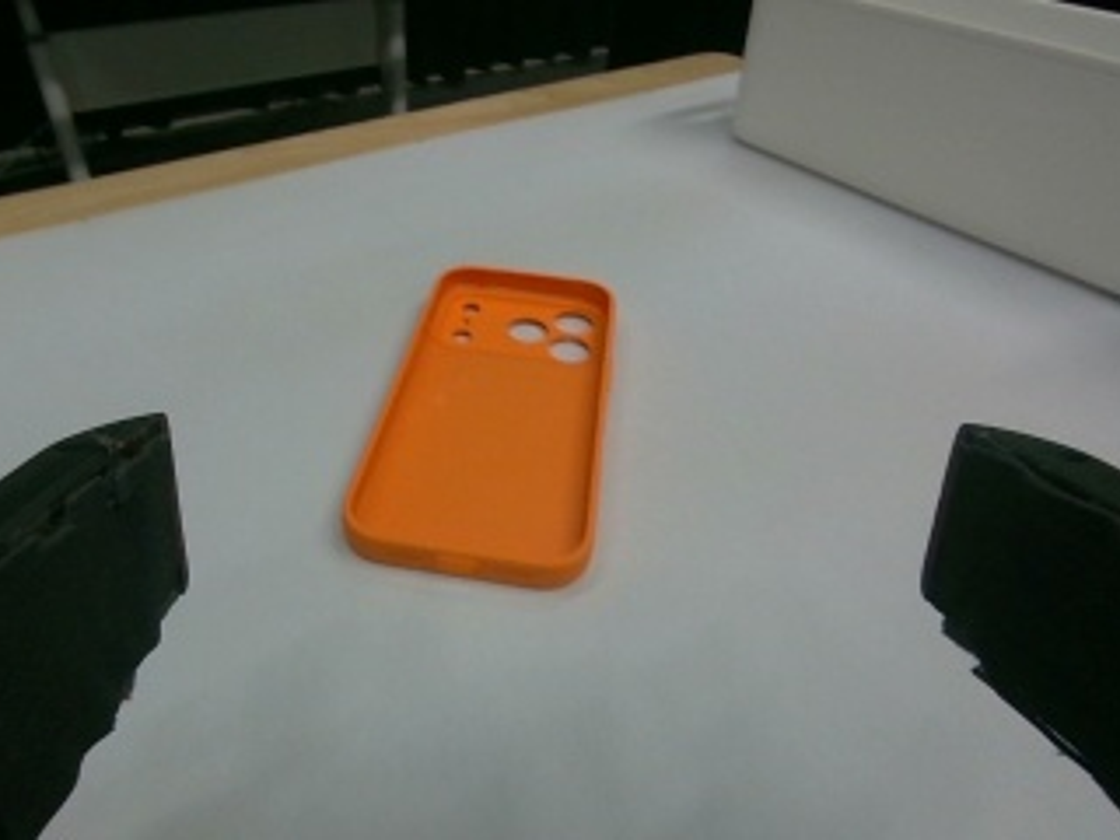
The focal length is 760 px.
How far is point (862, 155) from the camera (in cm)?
42.0
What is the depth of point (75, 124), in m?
1.522
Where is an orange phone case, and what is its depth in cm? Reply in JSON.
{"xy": [488, 421], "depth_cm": 26.9}
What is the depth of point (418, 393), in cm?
28.0
